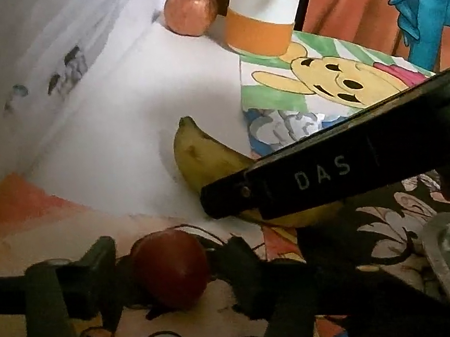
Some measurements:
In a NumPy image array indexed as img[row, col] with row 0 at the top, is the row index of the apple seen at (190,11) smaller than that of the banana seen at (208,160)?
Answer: yes
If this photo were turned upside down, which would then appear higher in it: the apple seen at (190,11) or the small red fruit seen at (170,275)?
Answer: the small red fruit
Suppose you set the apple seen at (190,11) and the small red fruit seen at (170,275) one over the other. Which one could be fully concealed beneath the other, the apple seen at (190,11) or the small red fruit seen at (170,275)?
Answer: the small red fruit
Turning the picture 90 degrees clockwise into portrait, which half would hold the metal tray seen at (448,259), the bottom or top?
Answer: bottom
